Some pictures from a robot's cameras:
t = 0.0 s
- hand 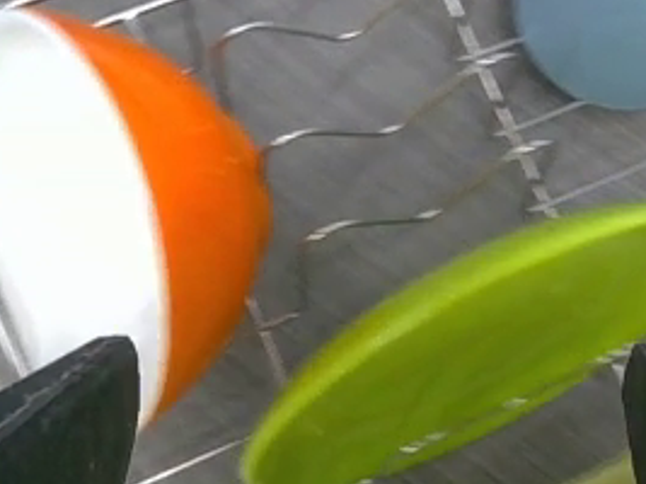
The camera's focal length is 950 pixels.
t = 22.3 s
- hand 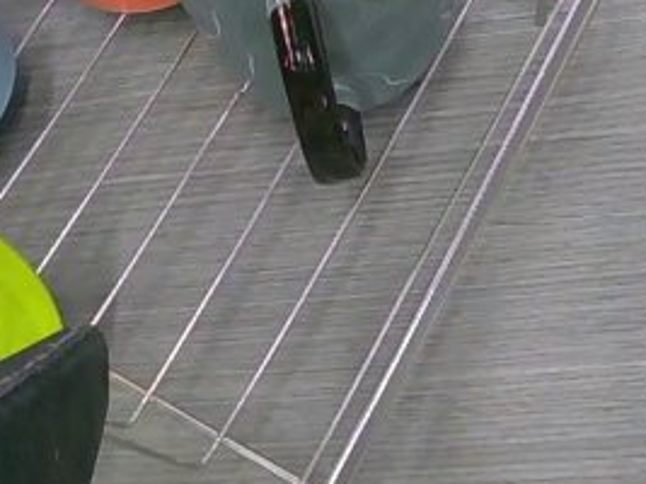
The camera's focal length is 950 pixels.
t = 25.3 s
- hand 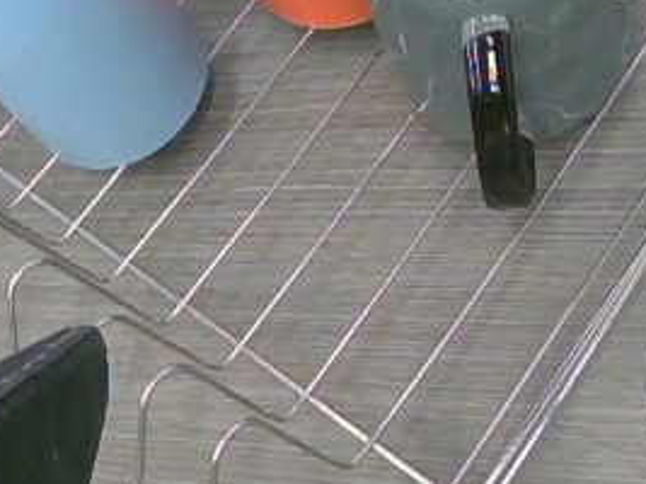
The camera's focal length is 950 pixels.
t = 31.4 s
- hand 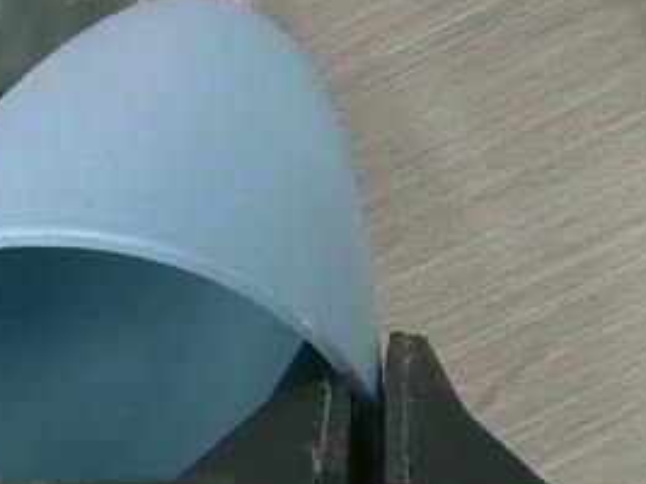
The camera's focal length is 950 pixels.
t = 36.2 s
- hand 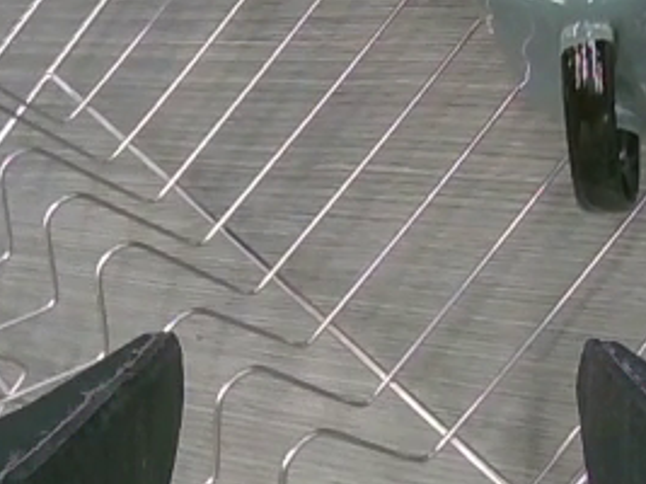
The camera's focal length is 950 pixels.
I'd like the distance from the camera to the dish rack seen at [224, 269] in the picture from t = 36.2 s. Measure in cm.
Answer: 38.8
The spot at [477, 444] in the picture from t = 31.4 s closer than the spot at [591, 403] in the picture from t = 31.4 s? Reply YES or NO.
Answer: YES
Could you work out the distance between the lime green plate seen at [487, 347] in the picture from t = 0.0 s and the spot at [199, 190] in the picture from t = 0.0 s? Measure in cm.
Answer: 8.2
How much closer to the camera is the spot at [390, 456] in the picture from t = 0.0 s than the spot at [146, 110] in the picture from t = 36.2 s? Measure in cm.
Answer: 13.6
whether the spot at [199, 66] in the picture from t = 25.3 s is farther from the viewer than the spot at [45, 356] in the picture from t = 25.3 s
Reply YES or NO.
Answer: YES
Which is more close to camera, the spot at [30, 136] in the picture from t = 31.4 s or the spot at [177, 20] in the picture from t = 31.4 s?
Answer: spot at [30, 136] in the picture from t = 31.4 s
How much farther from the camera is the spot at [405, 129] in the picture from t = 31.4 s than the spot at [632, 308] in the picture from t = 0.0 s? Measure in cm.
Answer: 9.1
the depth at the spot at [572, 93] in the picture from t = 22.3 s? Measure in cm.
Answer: 34.0
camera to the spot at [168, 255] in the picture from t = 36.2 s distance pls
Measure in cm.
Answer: 39.9
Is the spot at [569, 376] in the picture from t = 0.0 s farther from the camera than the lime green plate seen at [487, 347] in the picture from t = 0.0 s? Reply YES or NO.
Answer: YES
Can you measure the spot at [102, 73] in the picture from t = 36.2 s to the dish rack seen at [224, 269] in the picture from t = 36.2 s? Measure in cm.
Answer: 11.6
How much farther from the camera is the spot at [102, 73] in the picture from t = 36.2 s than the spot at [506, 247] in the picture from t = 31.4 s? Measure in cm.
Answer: 8.8
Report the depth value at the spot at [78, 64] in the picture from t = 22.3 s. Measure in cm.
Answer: 38.9
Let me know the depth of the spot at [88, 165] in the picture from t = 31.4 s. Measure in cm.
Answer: 11.8
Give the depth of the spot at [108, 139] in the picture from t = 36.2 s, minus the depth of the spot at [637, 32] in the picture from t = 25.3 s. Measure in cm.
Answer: 6.6
